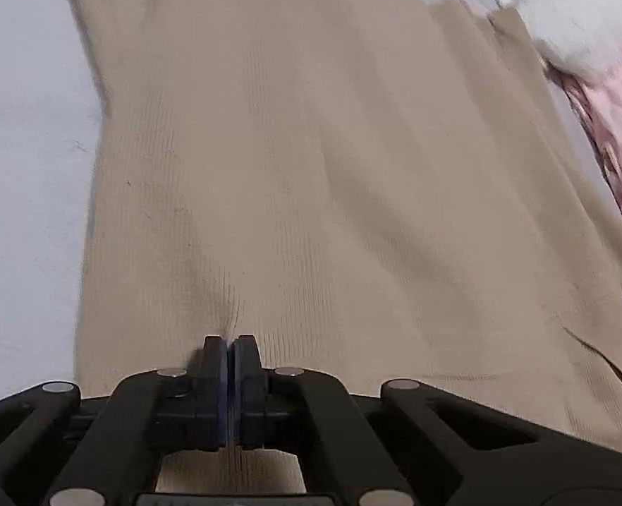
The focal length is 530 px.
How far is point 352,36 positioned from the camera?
0.281 m

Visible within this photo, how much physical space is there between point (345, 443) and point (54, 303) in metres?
0.112

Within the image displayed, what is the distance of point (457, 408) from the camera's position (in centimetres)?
9.1

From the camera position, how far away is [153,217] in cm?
16.6

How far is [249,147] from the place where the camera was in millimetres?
198

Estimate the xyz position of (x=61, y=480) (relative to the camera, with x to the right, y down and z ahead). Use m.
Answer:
(-0.032, 0.031, 0.060)

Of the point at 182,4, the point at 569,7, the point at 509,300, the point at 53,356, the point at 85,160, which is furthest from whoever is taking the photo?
the point at 569,7

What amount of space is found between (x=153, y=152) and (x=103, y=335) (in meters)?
0.068

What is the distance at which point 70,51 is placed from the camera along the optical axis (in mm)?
186

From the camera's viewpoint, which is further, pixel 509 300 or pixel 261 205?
pixel 509 300

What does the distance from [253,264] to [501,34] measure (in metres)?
0.360

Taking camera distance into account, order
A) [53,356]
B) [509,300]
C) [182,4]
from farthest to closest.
[509,300]
[182,4]
[53,356]

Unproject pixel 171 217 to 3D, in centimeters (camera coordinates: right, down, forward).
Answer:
(-4.6, -1.2, 16.8)

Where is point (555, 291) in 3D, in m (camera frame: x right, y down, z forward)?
(0.147, 0.024, 0.288)

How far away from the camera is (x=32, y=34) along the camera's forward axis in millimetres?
179

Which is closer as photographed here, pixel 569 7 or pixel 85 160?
pixel 85 160

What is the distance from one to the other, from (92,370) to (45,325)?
0.020 meters

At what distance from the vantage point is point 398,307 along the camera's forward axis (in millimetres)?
216

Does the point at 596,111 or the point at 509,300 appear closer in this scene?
the point at 509,300

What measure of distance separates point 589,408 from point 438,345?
12.0cm

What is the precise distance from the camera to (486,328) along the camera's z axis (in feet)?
0.789

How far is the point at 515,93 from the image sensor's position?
354 mm

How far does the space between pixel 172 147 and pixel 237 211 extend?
0.109ft
